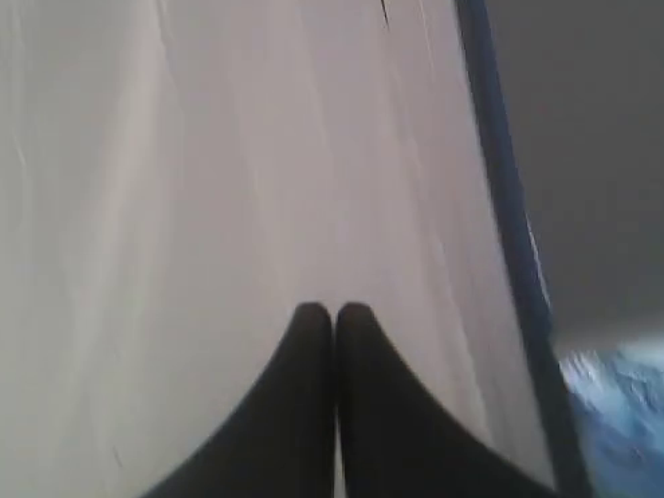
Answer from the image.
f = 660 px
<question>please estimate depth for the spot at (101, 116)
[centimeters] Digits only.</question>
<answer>32.5</answer>
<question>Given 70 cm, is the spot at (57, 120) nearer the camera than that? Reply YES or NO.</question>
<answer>YES.</answer>
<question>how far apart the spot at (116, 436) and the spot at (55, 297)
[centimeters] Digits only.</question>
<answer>7.1</answer>
